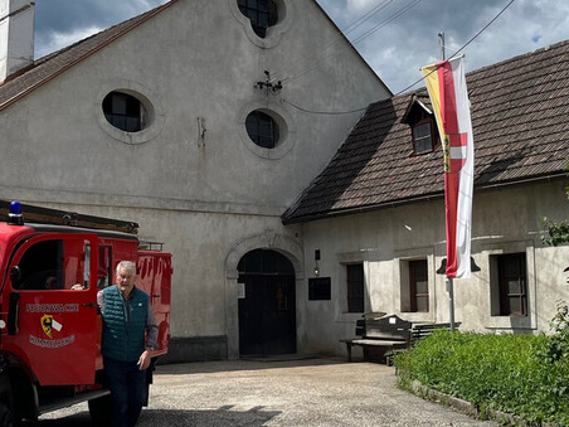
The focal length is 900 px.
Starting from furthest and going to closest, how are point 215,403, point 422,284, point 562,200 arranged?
point 422,284 → point 562,200 → point 215,403

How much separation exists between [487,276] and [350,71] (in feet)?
27.6

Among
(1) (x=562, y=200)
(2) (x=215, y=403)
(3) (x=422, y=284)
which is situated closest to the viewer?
(2) (x=215, y=403)

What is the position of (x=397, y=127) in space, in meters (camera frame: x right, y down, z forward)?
(2.65, -2.01, 21.16)

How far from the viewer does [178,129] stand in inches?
790

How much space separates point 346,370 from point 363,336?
2.39 metres

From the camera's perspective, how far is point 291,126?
72.2 ft

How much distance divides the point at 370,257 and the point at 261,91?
4972 millimetres

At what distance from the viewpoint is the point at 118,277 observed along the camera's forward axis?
8746 mm

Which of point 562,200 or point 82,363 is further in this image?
point 562,200

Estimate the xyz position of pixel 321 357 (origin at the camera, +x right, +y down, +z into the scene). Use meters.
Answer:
(0.84, 3.22, 20.49)

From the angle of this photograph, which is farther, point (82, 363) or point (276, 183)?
point (276, 183)

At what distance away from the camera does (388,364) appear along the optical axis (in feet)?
57.2

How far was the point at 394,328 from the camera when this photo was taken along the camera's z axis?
18.2 m

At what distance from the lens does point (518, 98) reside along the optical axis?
1792 cm

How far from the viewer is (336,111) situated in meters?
22.9

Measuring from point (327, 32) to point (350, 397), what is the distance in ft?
41.0

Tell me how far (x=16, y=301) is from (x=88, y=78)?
11046mm

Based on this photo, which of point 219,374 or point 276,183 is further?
point 276,183

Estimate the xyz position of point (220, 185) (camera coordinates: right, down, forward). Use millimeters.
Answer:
(-1447, -636, 20589)

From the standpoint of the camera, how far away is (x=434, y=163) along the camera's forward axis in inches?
727

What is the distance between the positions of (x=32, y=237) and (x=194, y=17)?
12729 millimetres

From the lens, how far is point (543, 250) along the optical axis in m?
15.6
